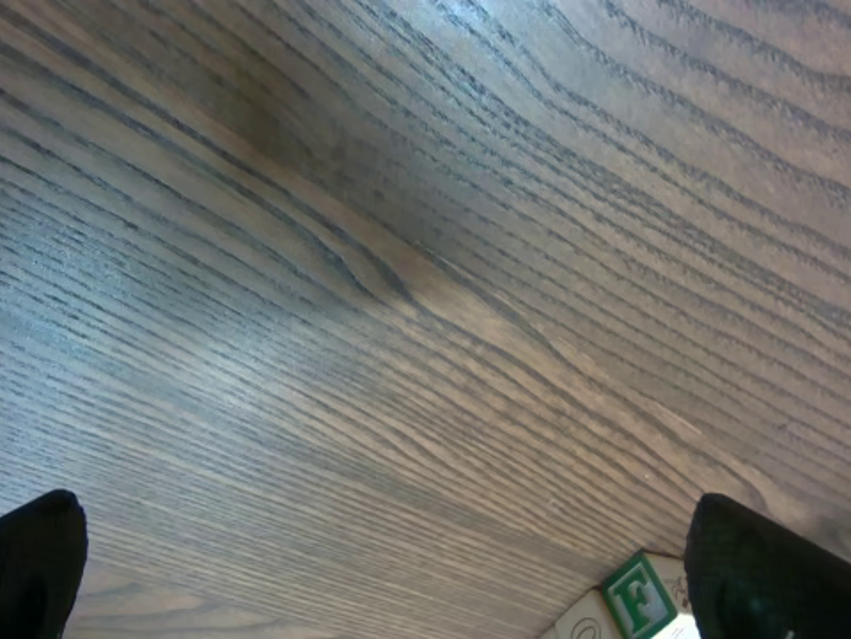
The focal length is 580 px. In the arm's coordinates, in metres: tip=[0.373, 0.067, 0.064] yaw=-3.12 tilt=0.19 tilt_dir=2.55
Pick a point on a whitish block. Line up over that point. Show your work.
Whitish block: at (646, 586)
Going straight down, the gripper lands at: (333, 303)
Offset right in the picture ≈ 0.125 m
Offset up in the picture ≈ -0.142 m
Picture right, in the arm's axes = (cos(yaw), sin(yaw)) = (cos(-3.12), sin(-3.12)) = (-1.000, -0.022)
Picture up, in the arm's axes = (-sin(yaw), cos(yaw)) = (0.022, -1.000)
Move = offset right · picture right + offset up · picture up = 0.125 · (-1.000, -0.022) + (-0.142) · (0.022, -1.000) = (-0.128, 0.139) m
Target = tip + move = (0.373, 0.067) + (-0.128, 0.139) = (0.245, 0.206) m
Distance to move = √((-0.128)² + 0.139²) = 0.189 m
Lined up before moving (within 0.02 m)? 0.189 ≥ 0.02, so no
